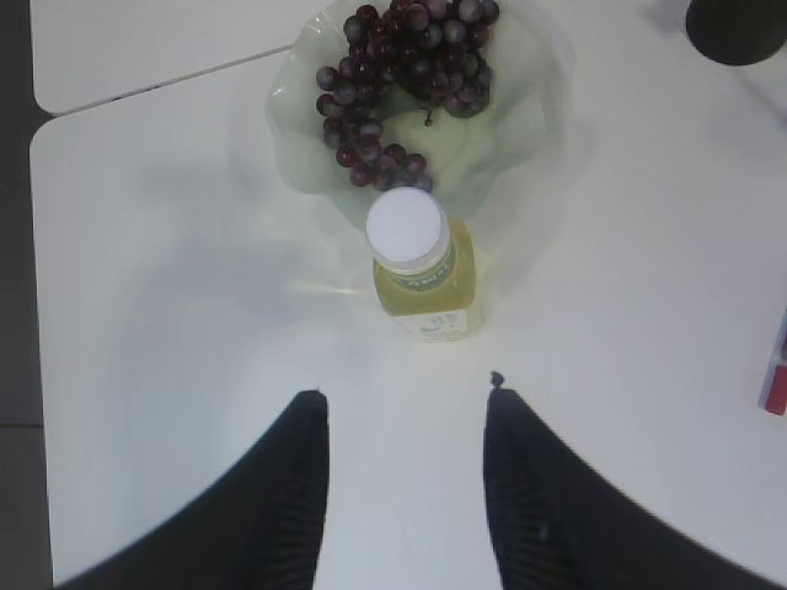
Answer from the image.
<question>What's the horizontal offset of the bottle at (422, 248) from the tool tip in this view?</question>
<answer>1.0 cm to the right</answer>
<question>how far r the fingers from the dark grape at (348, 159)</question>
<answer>40.2 cm</answer>
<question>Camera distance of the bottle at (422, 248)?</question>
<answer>28.5 cm</answer>
